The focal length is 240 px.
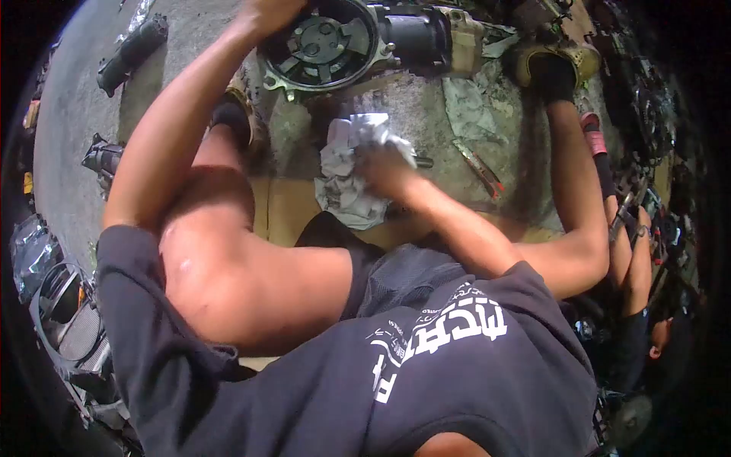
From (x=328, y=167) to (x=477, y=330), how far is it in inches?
15.71

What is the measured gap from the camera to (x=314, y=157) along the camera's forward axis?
18.99 inches

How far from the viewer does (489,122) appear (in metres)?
0.425

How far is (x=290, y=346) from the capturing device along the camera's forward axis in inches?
7.65

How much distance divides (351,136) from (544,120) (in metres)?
0.507

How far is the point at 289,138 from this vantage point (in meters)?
0.473

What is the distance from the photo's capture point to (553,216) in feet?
1.652

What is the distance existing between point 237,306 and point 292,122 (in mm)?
437

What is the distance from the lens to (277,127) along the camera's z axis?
0.464 meters

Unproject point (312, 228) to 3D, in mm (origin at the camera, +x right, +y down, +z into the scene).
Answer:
(-87, -12, 455)

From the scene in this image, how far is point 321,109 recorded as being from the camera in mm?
447

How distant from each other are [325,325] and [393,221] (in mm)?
409

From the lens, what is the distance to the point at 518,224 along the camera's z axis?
1.672 feet

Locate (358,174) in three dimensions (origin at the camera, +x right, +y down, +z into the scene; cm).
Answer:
(0.4, -11.8, 44.5)

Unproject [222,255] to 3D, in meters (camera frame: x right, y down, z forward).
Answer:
(-0.099, 0.016, 0.153)

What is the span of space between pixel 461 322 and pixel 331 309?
14.5 cm

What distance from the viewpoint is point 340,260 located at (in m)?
0.330
